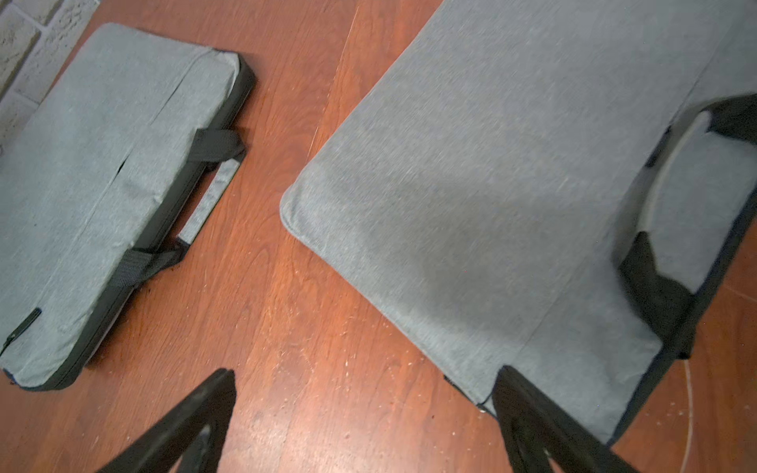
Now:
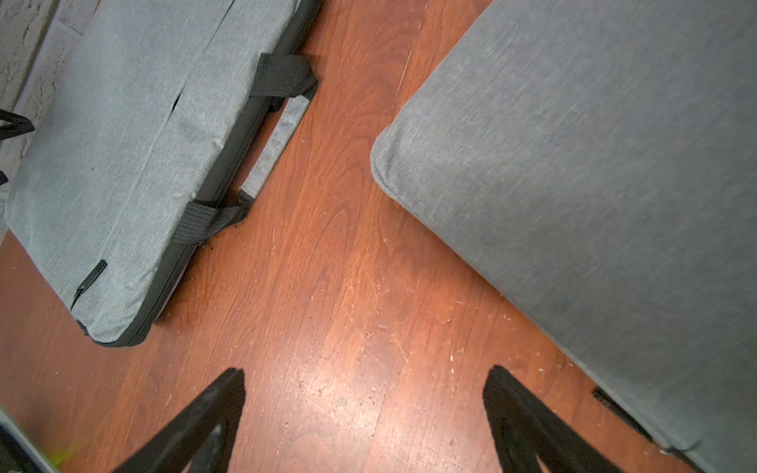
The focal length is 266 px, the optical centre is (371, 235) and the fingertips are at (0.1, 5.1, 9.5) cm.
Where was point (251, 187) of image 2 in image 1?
[187, 234]
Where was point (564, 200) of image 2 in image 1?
[403, 234]
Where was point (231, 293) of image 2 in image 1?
[164, 330]
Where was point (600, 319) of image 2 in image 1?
[429, 315]
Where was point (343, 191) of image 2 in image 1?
[265, 234]
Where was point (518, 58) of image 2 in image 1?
[377, 138]
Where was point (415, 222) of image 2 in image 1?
[316, 255]
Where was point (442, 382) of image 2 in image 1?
[340, 384]
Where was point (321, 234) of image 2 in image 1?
[246, 270]
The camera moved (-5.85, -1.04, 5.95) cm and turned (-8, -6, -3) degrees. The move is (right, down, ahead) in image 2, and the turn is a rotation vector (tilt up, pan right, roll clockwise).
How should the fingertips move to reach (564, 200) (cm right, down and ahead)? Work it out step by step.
Match in image 1: (403, 234)
Lens distortion: small
With the camera's turn undone = (403, 234) rotated by (8, 6, 3) degrees = (433, 199)
Disparity in x = 433 - 564 = -131 px
Pixels from centre = 433 - 371 = 62 px
Depth = (focal length × move right - pixels from centre × move ahead) / disparity = (266 × (-5.85) - 62 × 5.95) / (-131) = (-1556.1 - 368.9) / (-131) = -1925 / (-131) = 14.7 cm
Right of the camera = (x - centre x) × depth / focal length = (564 - 371) × 14.7 / 266 = 10.7 cm
Down from the camera = (y - centre y) × depth / focal length = (200 - 235) × 14.7 / 266 = -1.9 cm
From the fingertips = (right, down, depth) - fingertips = (10.7, -1.9, 14.7) - (0.1, 5.1, 9.5) = (10.6, -7.0, 5.2) cm
Would closing now pinch that exact spot? no
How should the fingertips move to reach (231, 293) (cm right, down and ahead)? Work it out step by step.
Match in image 1: (164, 330)
Lens distortion: small
With the camera's turn undone = (164, 330) rotated by (8, 6, 3) degrees = (208, 276)
Disparity in x = 208 - 231 = -23 px
Pixels from centre = 208 - 371 = -163 px
Depth = (focal length × move right - pixels from centre × move ahead) / disparity = (266 × (-5.85) - (-163) × 5.95) / (-23) = (-1556.1 - (-969.85)) / (-23) = -586.25 / (-23) = 25.5 cm
Right of the camera ≈ -13.4 cm
Down from the camera ≈ 5.3 cm
From the fingertips = (right, down, depth) - fingertips = (-13.4, 5.3, 25.5) - (0.1, 5.1, 9.5) = (-13.5, 0.2, 16.0) cm
Would closing now pinch that exact spot? no
